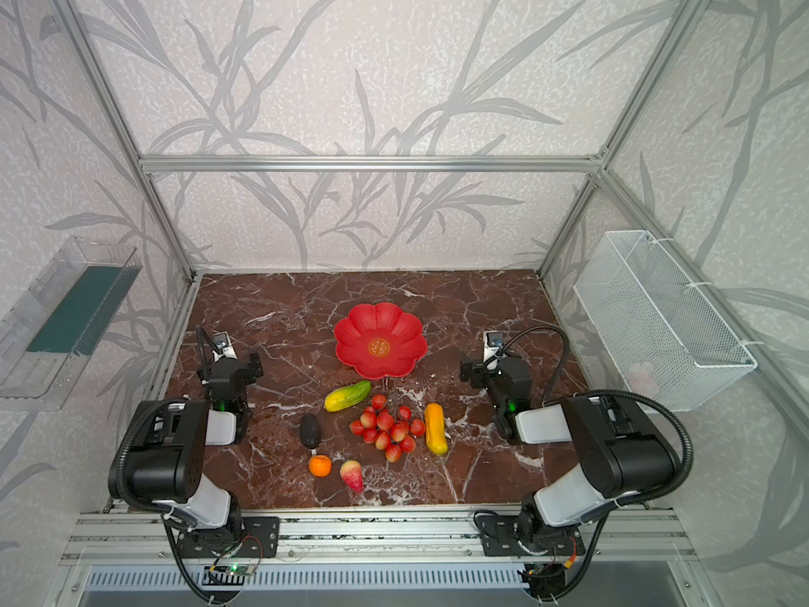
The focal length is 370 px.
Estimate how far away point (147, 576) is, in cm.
71.7
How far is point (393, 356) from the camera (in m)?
1.03
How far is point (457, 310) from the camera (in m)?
1.15
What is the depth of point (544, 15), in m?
0.75
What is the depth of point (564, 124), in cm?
91.2
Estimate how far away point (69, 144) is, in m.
0.75
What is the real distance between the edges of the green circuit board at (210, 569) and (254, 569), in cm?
8.5
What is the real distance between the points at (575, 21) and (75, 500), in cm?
142.0
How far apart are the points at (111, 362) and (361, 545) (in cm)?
70.2
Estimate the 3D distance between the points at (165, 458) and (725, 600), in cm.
102.3
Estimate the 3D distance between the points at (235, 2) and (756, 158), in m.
0.98
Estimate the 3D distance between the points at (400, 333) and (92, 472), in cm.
81.1
